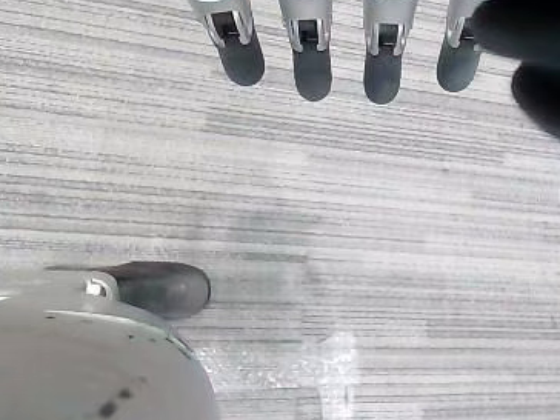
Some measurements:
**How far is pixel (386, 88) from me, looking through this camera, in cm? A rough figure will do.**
It's roughly 18 cm from the lens.

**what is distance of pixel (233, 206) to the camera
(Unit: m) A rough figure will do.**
Its depth is about 0.61 m.

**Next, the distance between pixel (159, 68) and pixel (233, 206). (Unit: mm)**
Just about 193 mm.

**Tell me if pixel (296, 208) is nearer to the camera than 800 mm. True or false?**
True

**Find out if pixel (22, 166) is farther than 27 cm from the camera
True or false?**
True

